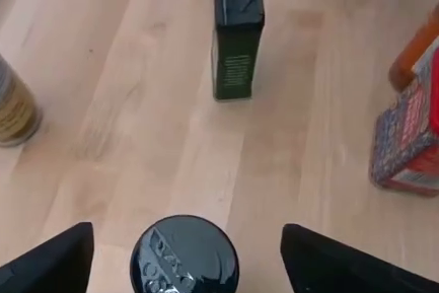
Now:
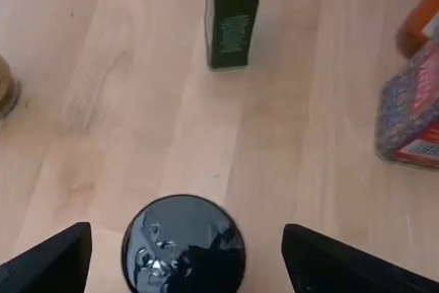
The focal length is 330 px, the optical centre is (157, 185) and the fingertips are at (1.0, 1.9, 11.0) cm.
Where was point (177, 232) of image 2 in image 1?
[181, 249]
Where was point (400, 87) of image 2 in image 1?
[392, 120]
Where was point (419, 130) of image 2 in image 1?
[406, 160]
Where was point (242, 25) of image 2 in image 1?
[244, 63]
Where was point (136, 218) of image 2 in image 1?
[144, 235]
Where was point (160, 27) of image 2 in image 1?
[171, 62]
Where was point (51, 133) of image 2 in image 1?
[68, 156]
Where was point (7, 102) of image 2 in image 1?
[30, 128]
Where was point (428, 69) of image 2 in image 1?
[414, 105]
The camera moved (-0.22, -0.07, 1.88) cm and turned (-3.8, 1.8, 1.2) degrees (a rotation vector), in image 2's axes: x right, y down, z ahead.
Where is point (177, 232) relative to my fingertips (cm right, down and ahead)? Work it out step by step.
In image 1: (181, 249)
Lens distortion: small
With the camera's turn undone = (181, 249) rotated by (3.8, -1.8, -1.2) degrees = (171, 226)
Parallax in x = 171 - 177 = -6 px, too small to triangulate
Depth ≈ 11.1 cm
Right of the camera = (x - centre x) × depth / focal length = (177 - 157) × 11.1 / 330 = 0.7 cm
Down from the camera = (y - centre y) × depth / focal length = (232 - 185) × 11.1 / 330 = 1.6 cm
Offset = (right, down, depth) - fingertips = (0.7, 1.6, 11.1) - (1.0, 1.9, 11.0) = (-0.3, -0.3, 0.1) cm
Between the fingers? yes
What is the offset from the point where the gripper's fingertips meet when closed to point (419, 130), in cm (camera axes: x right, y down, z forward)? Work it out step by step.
In image 1: (406, 160)
Lens distortion: small
With the camera's turn undone = (406, 160) rotated by (3.8, -1.8, -1.2) degrees = (391, 134)
Parallax in x = 391 - 419 = -28 px
Pixels from centre = 391 - 157 = 234 px
Depth = (focal length × move right - pixels from centre × move ahead) / parallax = (330 × (-0.22) - 234 × 1.88) / (-28) = (-72.6 - 439.92) / (-28) = -512.52 / (-28) = 18.3 cm
Right of the camera ≈ 14.7 cm
Down from the camera ≈ -3.1 cm
Offset = (right, down, depth) - fingertips = (14.7, -3.1, 18.3) - (1.0, 1.9, 11.0) = (13.7, -5.0, 7.3) cm
Between the fingers? no
